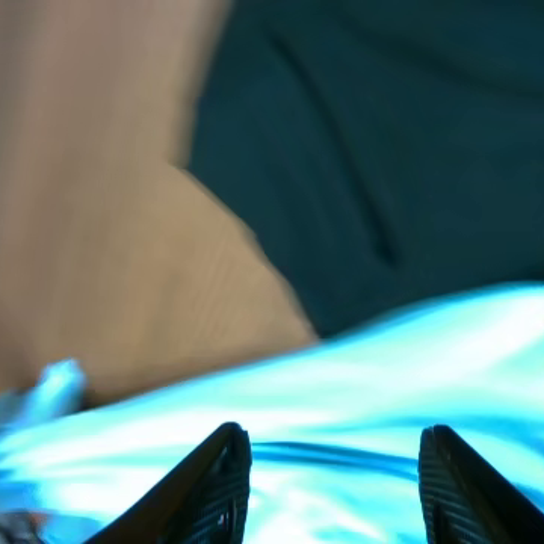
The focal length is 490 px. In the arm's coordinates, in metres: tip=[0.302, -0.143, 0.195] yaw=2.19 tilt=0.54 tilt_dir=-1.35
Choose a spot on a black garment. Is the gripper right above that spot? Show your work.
Black garment: pixel (452, 144)
Going straight down, the gripper lands at: (514, 259)
Offset right in the image ≈ -0.038 m
Offset up in the image ≈ 0.062 m
Image right, in the arm's axes = (cos(yaw), sin(yaw)) = (cos(2.19), sin(2.19)) = (-0.580, 0.814)
Image up, in the arm's axes = (-sin(yaw), cos(yaw)) = (-0.814, -0.580)
Move = offset right × image right + offset up × image up = -0.038 × (-0.580, 0.814) + 0.062 × (-0.814, -0.580) = (-0.028, -0.067) m
Goal = tip + move = (0.302, -0.143) + (-0.028, -0.067) = (0.274, -0.210) m
Length of the move = √((-0.028)² + (-0.067)²) = 0.073 m
Lined up (within 0.02 m)? 0.073 ≥ 0.02, so no
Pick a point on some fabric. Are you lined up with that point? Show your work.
Fabric: pixel (482, 363)
Going straight down, the gripper lands at: (514, 259)
Offset right in the image ≈ -0.012 m
Offset up in the image ≈ -0.064 m
Image right, in the arm's axes = (cos(yaw), sin(yaw)) = (cos(2.19), sin(2.19)) = (-0.580, 0.814)
Image up, in the arm's axes = (-sin(yaw), cos(yaw)) = (-0.814, -0.580)
Move = offset right × image right + offset up × image up = -0.012 × (-0.580, 0.814) + (-0.064) × (-0.814, -0.580) = (0.059, 0.027) m
Goal = tip + move = (0.302, -0.143) + (0.059, 0.027) = (0.361, -0.116) m
Length of the move = √(0.059² + 0.027²) = 0.065 m
Lined up (within 0.02 m)? 0.065 ≥ 0.02, so no
